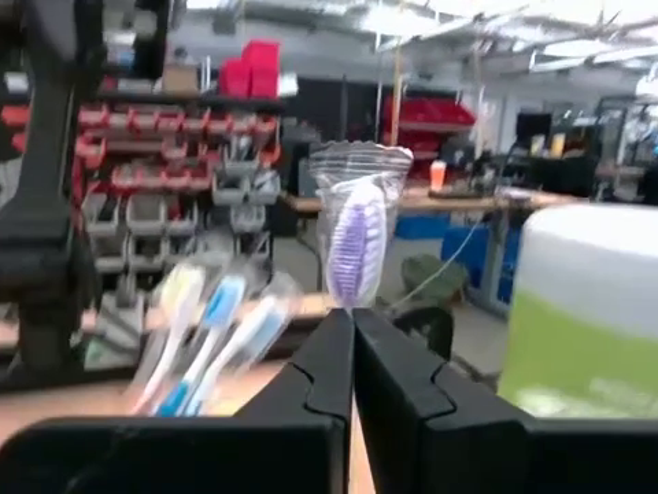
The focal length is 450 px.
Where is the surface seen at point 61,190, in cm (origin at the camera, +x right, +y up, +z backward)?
(-25.3, 5.4, -40.3)

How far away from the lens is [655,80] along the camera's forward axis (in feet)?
17.289

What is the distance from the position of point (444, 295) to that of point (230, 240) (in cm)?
147.6

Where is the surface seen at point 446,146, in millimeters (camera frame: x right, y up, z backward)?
(1250, 1081, -4824)

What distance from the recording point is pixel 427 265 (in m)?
3.123

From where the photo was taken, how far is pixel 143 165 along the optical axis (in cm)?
194.4

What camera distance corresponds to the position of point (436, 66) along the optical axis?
520.3 cm

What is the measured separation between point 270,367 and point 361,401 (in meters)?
0.397

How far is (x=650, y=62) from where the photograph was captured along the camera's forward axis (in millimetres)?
5238

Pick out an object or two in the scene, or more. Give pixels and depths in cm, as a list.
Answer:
- purple-bristled toothbrush (355,246): 11.0 cm

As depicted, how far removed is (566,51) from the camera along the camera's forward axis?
5254mm

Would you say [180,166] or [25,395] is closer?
[25,395]

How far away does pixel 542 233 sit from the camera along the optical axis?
0.190 m

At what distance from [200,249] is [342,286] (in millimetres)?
2014

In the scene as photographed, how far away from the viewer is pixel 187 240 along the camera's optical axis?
198.6 centimetres

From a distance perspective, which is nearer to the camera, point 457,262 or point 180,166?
point 180,166

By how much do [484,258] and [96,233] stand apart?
2360 millimetres

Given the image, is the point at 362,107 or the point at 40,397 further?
the point at 362,107
